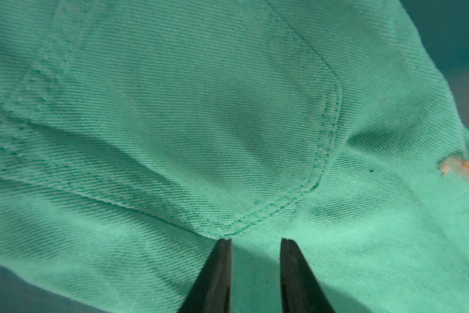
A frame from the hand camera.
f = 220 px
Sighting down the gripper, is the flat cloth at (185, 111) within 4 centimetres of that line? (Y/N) N
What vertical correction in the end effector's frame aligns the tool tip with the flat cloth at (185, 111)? up by 4.9 centimetres
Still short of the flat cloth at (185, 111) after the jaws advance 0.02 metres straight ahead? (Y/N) Y
